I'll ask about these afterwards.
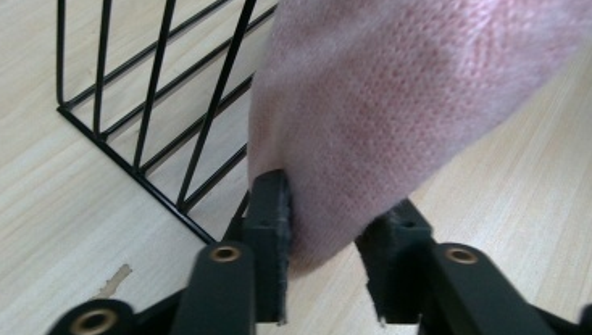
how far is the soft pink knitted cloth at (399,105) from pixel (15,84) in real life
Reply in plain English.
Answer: I get 241mm.
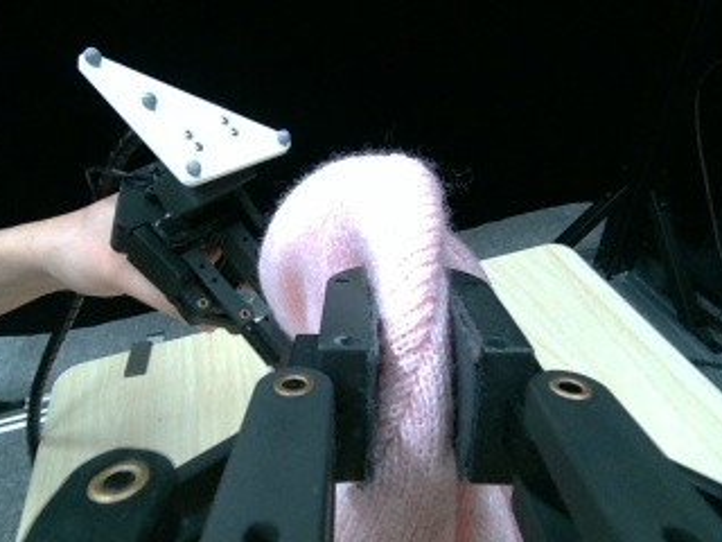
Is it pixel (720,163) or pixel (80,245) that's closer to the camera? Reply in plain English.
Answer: Pixel (80,245) is closest.
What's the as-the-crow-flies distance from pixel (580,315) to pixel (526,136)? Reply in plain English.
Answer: approx 877mm
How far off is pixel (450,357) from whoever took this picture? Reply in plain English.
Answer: About 88mm.
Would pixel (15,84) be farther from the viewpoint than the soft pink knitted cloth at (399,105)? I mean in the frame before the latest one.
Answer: Yep
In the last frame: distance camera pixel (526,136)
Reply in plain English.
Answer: 1280mm, roughly.
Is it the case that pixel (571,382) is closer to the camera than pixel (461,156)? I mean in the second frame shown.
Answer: Yep
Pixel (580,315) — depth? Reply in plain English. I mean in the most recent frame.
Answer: It's 523mm away.
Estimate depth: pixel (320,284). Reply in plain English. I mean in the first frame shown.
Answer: I'd estimate 186mm.
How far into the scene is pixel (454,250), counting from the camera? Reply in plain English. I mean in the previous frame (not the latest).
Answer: Close to 73mm.
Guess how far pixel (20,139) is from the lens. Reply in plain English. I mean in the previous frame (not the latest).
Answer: Close to 194mm.
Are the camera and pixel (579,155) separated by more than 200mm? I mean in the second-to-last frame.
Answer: Yep
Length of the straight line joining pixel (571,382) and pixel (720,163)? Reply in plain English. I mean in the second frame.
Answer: I get 1487mm.
